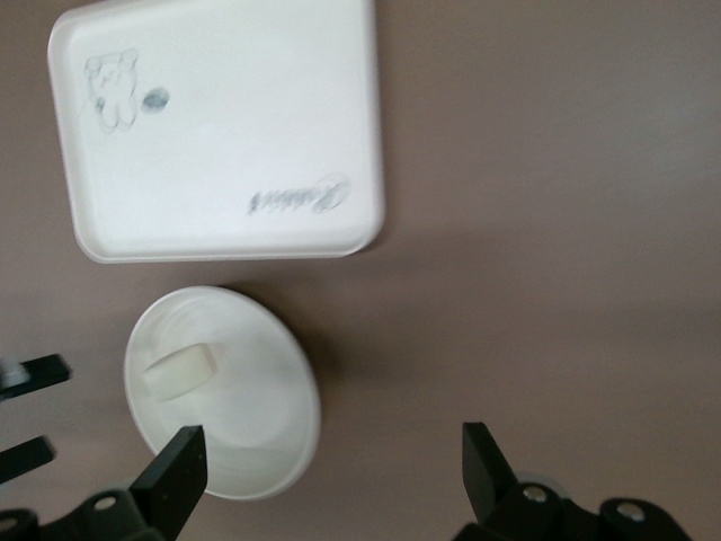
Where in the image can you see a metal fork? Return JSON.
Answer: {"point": null}
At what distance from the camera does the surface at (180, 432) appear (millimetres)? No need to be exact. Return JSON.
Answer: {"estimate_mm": 140}
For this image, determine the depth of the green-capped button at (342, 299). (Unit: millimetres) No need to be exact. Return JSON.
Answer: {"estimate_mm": null}
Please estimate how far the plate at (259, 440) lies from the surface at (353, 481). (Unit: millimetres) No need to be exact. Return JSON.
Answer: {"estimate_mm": 89}
